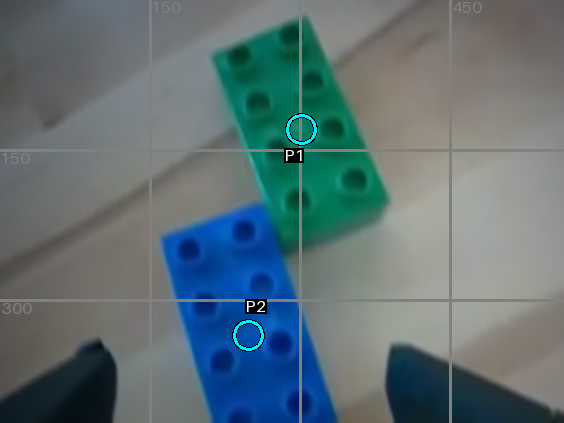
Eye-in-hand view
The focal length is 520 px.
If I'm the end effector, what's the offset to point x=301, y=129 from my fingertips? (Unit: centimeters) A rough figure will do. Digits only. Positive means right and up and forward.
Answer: (2, 4, 6)
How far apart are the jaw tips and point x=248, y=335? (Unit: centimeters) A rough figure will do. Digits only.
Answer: 3
